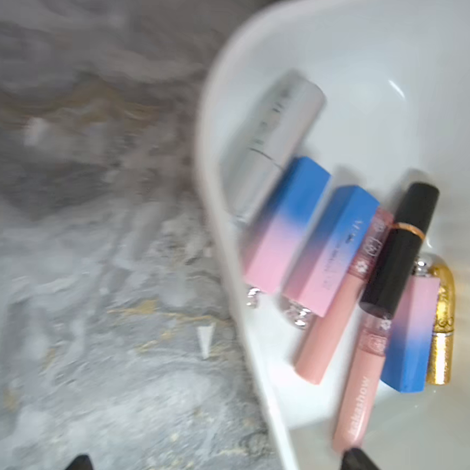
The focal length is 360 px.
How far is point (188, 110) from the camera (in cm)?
18.6
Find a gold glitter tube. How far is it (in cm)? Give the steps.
Location: (439, 369)
Opposite edges: (439, 384), (442, 261)
Size in the image = sqrt((442 - 439)^2 + (384 - 261)^2) = 123 px
True size ≈ 7.6 cm
Depth = focal length * true size / size in the image = 360 * 7.6 / 123 = 22.2 cm
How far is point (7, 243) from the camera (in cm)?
17.1
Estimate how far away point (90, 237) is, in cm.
18.1
